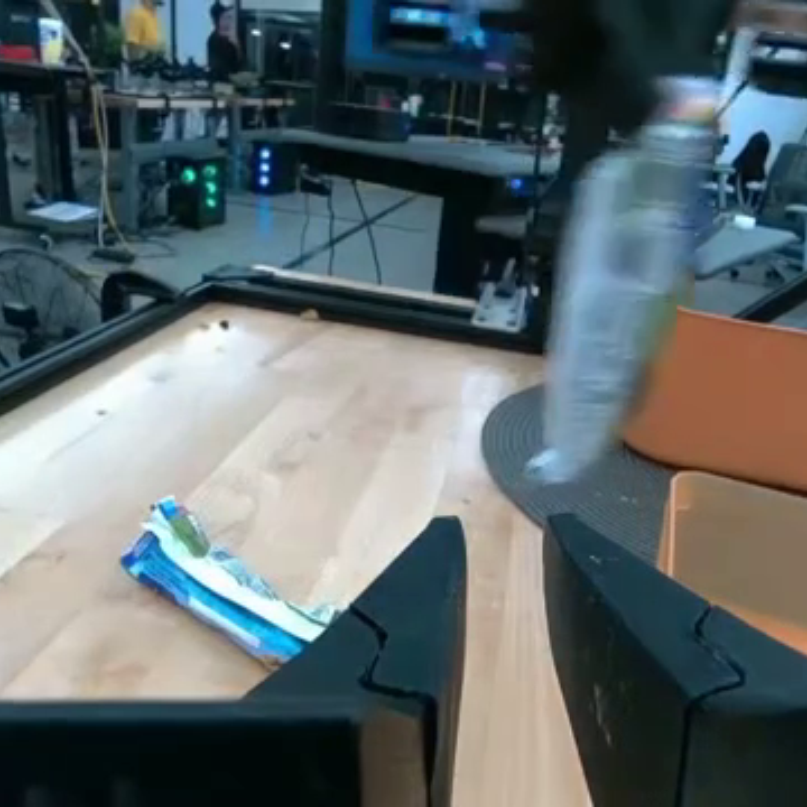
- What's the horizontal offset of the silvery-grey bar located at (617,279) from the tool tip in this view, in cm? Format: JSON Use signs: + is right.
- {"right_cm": 4.1}
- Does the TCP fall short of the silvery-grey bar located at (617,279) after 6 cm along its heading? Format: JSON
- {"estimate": true}
